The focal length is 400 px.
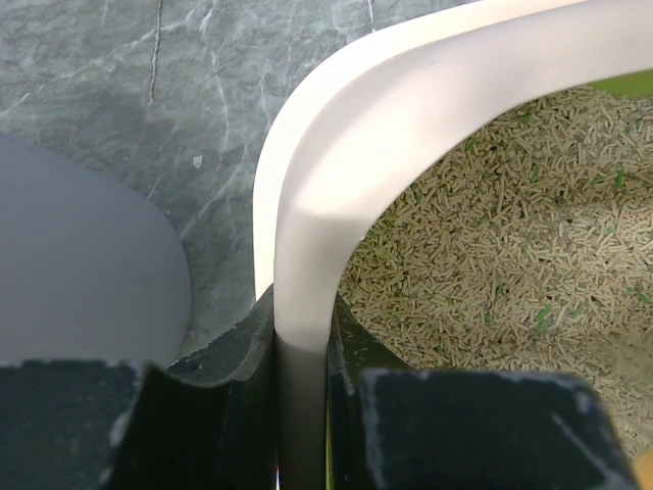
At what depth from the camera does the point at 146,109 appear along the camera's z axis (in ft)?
1.092

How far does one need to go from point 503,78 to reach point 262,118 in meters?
0.259

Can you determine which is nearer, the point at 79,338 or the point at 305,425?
the point at 305,425

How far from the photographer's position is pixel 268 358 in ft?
0.292

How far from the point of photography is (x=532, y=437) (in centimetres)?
3.1

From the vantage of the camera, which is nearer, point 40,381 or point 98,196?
point 40,381

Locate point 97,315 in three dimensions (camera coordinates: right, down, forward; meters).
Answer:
(-0.124, 0.037, 0.215)

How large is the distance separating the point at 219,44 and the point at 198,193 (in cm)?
12.4

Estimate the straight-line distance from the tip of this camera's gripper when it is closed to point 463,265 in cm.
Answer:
10.4

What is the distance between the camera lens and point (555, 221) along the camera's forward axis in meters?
0.208

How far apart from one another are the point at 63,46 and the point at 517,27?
1.317ft

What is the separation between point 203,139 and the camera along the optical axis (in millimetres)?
323

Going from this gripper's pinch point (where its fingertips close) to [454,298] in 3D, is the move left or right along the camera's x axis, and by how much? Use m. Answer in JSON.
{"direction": "right", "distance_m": 0.077}

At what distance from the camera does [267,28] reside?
0.320 metres

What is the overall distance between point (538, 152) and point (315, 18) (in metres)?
0.211

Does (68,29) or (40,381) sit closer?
(40,381)

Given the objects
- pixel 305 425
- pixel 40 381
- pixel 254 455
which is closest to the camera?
pixel 40 381

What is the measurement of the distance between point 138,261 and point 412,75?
22.6cm

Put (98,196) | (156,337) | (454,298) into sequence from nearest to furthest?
(454,298) < (98,196) < (156,337)

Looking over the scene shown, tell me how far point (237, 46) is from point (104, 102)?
125 mm

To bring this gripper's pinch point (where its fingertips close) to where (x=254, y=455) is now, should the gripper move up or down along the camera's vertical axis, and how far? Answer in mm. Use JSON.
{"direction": "down", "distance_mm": 21}

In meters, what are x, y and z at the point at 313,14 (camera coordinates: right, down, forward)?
(-0.009, -0.184, 0.314)

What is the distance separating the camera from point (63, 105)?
346 millimetres

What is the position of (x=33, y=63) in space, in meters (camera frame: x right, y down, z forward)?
(-0.261, -0.164, 0.353)

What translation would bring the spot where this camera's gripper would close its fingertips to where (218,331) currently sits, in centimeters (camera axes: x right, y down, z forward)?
(-7.7, 4.8, 16.4)

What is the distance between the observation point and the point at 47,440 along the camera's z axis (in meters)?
0.030

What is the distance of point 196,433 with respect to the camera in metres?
0.050
